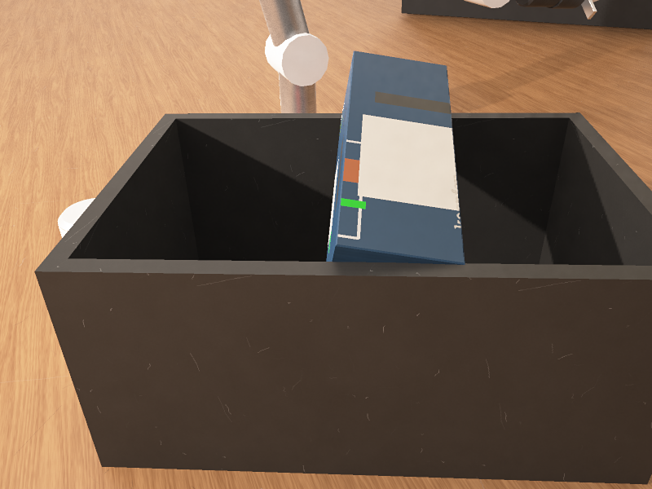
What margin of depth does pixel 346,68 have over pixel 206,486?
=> 34.5 inches
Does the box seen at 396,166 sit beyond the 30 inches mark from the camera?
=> no
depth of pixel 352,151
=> 14.8 inches
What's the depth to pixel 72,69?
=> 51.9 inches
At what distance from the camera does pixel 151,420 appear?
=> 15.5 inches
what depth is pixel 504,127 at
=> 20.8 inches
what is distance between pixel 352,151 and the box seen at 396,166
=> 1.2 inches
